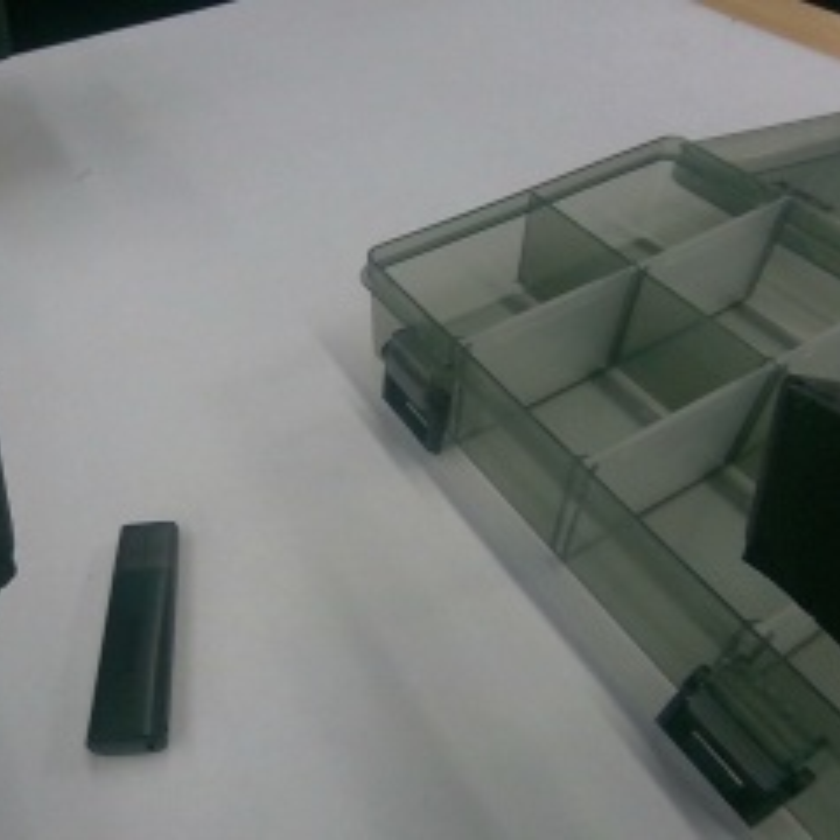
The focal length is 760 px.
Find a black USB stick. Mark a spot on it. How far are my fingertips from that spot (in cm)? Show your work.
Where the fingertips would meet: pixel (383, 478), depth ≈ 11.2 cm
Black USB stick: pixel (127, 719), depth ≈ 17.3 cm
Forward = object depth - fingertip depth = 17.3 - 11.2 = 6.1 cm
Right of the fingertips ≈ -5.4 cm
Down from the fingertips ≈ 6.0 cm
Total distance = √(forward² + right² + down²) = √(6.1² + (-5.4)² + 6.0²) = 10.1 cm
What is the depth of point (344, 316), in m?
0.274
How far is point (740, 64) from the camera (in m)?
0.382
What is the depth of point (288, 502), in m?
0.222
